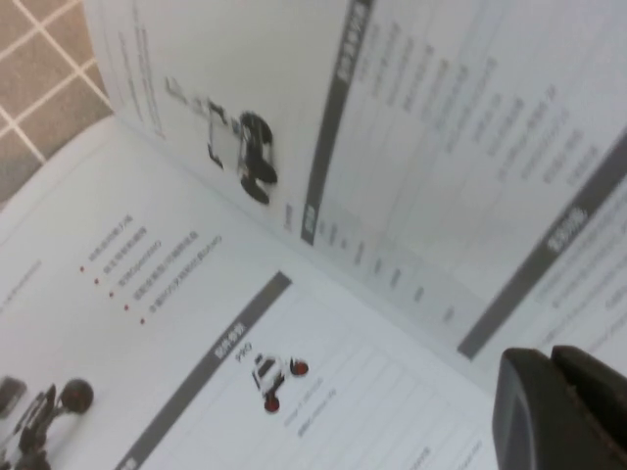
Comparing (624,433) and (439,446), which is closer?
(624,433)

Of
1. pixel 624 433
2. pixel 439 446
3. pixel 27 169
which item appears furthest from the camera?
pixel 27 169

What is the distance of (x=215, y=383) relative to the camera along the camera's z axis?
11.48 inches

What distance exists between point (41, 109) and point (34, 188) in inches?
2.51

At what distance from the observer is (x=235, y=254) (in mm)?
311

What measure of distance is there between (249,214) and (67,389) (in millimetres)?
126

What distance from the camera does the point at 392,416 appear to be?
0.913 ft

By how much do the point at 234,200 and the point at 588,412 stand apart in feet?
0.816

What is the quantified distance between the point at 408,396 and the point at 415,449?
2.4 centimetres

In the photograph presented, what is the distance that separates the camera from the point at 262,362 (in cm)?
29.2

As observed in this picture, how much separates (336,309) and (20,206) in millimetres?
185

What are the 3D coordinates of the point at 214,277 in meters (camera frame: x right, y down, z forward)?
(-0.050, 0.018, 0.307)

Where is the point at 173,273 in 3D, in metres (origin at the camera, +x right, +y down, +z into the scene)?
(-0.071, 0.016, 0.310)

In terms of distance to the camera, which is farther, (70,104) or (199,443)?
(70,104)

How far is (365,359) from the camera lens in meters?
0.287

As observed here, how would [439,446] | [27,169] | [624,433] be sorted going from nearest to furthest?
[624,433] < [439,446] < [27,169]

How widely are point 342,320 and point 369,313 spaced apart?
0.014 m

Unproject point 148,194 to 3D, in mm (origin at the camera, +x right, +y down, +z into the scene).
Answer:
(-89, -27, 330)

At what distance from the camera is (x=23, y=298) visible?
12.45 inches

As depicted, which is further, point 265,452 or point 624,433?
point 265,452

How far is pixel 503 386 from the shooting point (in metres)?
0.111

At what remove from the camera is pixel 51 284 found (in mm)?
317

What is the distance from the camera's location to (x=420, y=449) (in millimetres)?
272
